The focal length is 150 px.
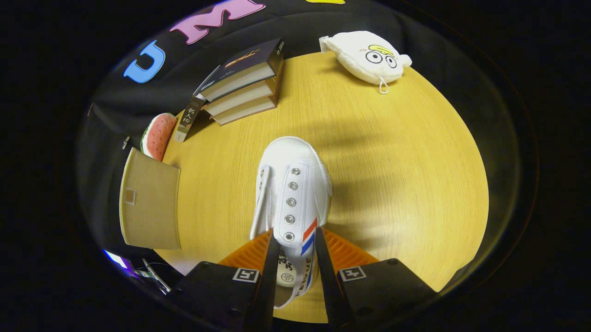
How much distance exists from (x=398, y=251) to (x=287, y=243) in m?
0.143

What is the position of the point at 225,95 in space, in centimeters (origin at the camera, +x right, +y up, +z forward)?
(-14.8, 17.4, 23.6)

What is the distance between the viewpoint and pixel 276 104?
284 millimetres

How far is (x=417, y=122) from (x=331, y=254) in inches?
9.66

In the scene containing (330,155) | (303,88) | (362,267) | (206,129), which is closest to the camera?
(362,267)

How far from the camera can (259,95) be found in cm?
24.8

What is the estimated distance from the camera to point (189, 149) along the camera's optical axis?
370 millimetres

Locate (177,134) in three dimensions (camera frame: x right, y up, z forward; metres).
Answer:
(-0.391, 0.139, 0.354)

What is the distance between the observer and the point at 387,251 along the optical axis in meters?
0.142

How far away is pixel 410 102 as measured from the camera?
0.190 metres

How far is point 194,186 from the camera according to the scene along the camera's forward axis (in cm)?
30.2

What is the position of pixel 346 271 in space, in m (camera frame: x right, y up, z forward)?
(0.026, -0.064, 0.064)

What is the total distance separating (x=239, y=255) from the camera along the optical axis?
90mm

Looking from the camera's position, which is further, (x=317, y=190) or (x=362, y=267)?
(x=317, y=190)

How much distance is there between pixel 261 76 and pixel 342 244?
0.292 metres

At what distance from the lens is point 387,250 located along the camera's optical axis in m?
0.142

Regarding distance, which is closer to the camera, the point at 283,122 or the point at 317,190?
the point at 317,190

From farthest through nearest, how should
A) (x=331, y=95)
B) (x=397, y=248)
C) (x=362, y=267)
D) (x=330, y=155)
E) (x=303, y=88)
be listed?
(x=303, y=88)
(x=331, y=95)
(x=330, y=155)
(x=397, y=248)
(x=362, y=267)

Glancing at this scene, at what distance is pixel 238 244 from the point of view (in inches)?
8.49

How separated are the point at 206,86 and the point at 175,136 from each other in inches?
10.92

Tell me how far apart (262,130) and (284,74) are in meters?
0.222

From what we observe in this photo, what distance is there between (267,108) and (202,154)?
0.703 ft

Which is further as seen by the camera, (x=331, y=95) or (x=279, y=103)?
(x=279, y=103)
